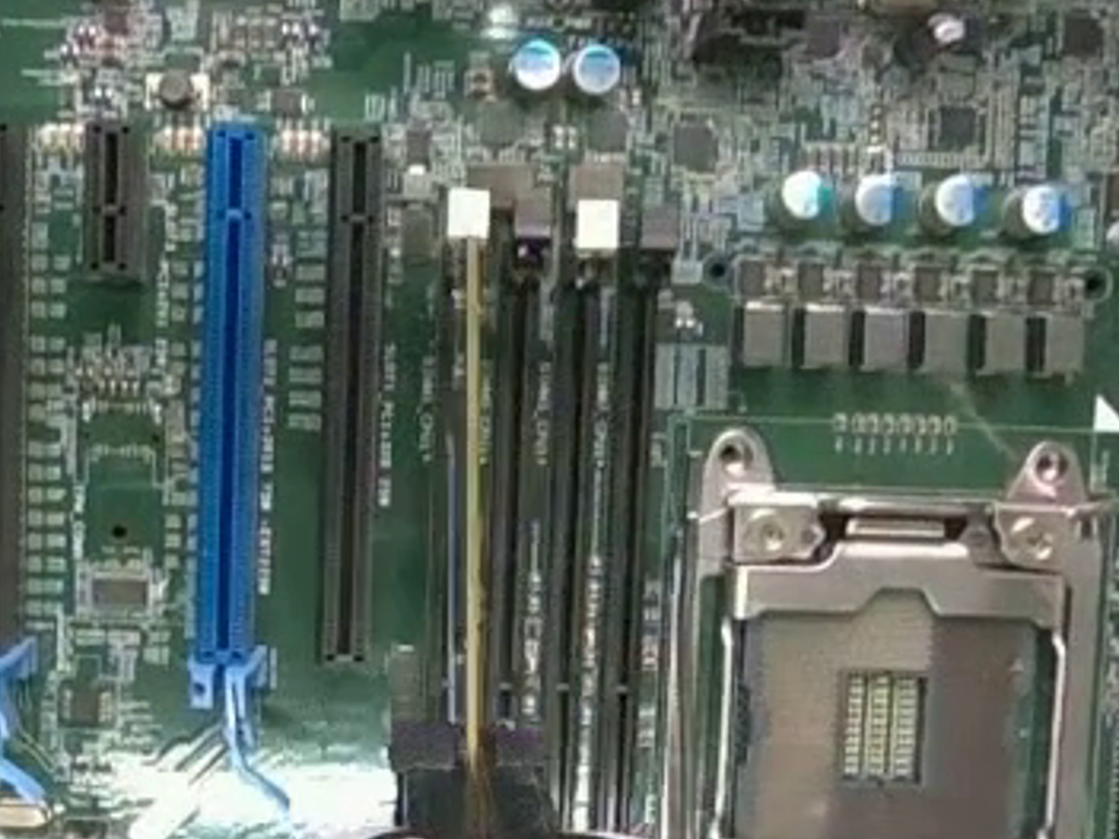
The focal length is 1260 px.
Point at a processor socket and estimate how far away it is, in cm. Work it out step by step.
Location: (910, 637)
Opposite edges: (718, 679), (1093, 690)
Size in pixels = √((1093 - 718)² + (690 - 679)²) = 375 px
True size ≈ 6.9 cm
Depth = focal length × true size / size in pixels = 1260 × 6.9 / 375 = 23.2 cm
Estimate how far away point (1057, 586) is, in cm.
21.7
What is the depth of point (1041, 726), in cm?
22.2
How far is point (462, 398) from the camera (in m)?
0.217
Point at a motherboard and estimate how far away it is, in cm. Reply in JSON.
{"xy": [831, 239], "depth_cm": 21.9}
